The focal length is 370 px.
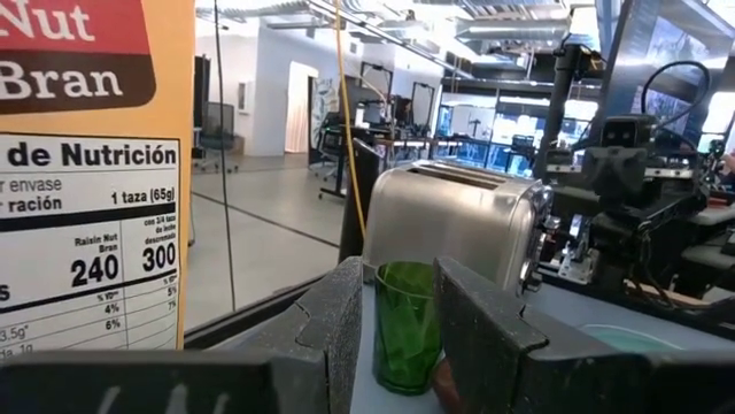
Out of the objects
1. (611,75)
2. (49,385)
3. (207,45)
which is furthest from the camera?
(207,45)

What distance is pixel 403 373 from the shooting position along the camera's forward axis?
36.8 cm

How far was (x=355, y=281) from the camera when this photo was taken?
83 millimetres

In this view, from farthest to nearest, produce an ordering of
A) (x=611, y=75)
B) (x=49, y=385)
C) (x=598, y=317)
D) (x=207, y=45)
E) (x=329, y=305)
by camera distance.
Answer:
(x=207, y=45), (x=611, y=75), (x=598, y=317), (x=329, y=305), (x=49, y=385)

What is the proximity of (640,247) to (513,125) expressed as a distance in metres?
4.40

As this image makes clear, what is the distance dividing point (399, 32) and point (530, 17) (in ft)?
5.11

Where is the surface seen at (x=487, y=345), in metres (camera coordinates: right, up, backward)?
(0.024, -0.028, -0.076)

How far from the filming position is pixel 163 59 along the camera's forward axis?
7.6cm

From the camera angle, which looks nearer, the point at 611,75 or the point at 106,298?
the point at 106,298

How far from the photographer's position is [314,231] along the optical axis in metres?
3.55

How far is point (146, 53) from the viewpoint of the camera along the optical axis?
0.240 ft

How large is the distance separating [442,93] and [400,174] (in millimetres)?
4650

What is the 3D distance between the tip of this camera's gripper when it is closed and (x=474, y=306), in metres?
0.03

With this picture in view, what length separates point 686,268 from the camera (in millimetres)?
820

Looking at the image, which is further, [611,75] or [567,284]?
[611,75]

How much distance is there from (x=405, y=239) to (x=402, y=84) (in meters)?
4.85

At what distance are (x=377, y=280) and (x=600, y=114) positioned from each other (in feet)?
2.61

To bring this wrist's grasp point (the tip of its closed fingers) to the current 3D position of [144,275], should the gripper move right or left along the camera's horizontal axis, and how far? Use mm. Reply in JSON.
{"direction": "left", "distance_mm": 59}

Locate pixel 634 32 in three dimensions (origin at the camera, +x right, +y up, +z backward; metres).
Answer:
(0.593, 0.400, -0.827)

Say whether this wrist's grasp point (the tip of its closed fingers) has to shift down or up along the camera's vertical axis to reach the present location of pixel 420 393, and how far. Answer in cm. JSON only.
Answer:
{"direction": "down", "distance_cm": 16.6}

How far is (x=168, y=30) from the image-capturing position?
0.08 meters

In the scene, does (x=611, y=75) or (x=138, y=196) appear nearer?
(x=138, y=196)

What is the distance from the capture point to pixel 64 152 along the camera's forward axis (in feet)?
0.22

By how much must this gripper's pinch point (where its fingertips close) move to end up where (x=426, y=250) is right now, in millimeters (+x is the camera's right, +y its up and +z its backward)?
(71, -37, -430)

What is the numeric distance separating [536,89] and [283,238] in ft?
11.60

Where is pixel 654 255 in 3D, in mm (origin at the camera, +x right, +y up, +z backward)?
(647, -102, -841)

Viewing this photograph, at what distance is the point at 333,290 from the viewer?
78 mm
